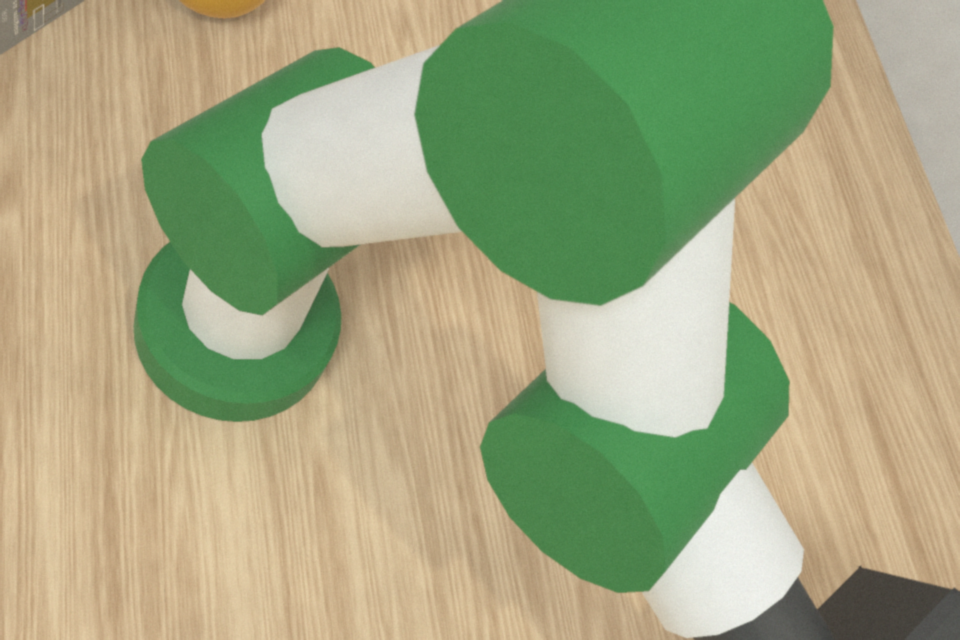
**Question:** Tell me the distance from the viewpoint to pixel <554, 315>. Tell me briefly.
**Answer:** Depth: 31 cm.

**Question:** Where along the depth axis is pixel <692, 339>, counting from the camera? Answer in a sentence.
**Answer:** I'd say 30 cm.

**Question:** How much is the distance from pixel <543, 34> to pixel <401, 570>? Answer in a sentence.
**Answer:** My estimate is 36 cm.

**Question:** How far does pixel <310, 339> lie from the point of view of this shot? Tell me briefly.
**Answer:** Depth: 52 cm.

